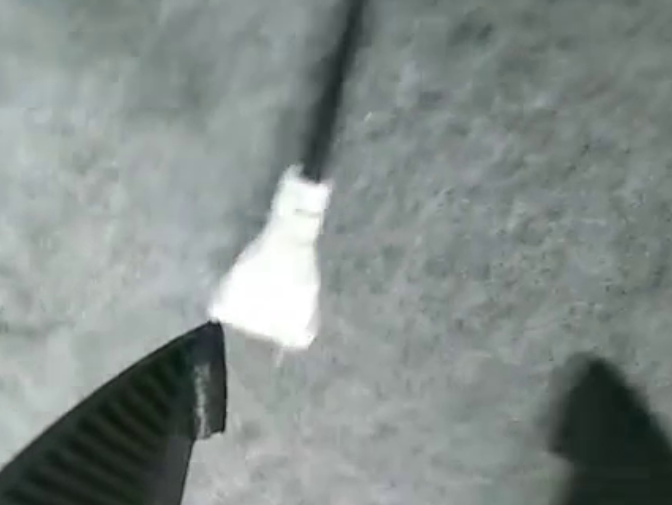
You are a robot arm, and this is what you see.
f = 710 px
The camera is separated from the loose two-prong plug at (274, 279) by 166mm.
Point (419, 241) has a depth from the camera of 164mm.
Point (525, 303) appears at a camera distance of 174mm.
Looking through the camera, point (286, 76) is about 142mm away.
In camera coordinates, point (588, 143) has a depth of 155mm.
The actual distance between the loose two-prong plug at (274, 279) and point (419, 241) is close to 35mm.
